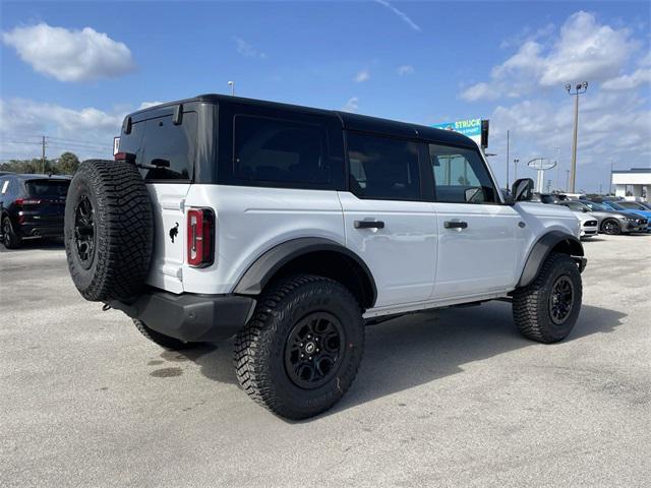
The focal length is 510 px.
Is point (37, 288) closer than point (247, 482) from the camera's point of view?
No

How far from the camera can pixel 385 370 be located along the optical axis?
4398 millimetres

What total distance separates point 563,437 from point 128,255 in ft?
9.71

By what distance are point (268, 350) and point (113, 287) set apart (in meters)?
1.06

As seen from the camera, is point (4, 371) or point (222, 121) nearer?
point (222, 121)

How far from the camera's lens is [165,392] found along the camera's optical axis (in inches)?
150

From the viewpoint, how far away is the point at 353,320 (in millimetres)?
3594

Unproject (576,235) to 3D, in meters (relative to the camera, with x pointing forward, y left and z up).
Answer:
(5.59, -2.75, 0.09)

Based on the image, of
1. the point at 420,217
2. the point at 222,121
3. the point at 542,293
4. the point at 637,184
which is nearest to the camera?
the point at 222,121

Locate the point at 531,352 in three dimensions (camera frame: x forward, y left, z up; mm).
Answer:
(5000, -2019, -1062)

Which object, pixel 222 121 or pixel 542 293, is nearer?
pixel 222 121

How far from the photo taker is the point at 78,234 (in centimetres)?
365

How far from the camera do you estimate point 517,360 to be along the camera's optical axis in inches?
186

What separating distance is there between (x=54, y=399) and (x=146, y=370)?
30.1 inches

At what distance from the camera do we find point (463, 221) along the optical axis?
4.46 metres

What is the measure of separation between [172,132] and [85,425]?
199 centimetres

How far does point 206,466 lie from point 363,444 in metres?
0.93

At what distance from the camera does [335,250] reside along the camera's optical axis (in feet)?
11.4

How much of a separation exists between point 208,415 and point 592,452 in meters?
2.42

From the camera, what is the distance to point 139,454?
2.91 m

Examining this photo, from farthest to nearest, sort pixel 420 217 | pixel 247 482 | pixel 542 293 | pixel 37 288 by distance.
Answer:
pixel 37 288
pixel 542 293
pixel 420 217
pixel 247 482

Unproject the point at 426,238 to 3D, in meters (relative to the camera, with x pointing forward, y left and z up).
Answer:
(4.16, -0.83, 0.05)

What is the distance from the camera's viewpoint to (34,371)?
420 cm
